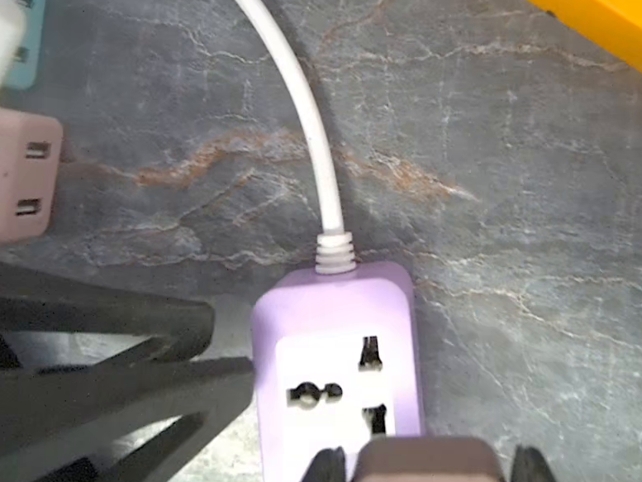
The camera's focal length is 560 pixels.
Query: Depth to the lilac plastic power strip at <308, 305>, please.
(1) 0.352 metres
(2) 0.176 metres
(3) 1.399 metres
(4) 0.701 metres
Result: 2
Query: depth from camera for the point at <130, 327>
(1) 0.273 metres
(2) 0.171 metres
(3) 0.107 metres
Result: 2
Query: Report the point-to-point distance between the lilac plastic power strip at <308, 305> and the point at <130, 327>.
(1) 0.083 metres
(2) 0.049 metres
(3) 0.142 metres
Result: 2
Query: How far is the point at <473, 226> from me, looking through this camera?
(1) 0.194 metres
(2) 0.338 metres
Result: 1
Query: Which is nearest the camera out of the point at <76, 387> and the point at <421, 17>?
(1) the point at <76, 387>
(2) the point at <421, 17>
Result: 1
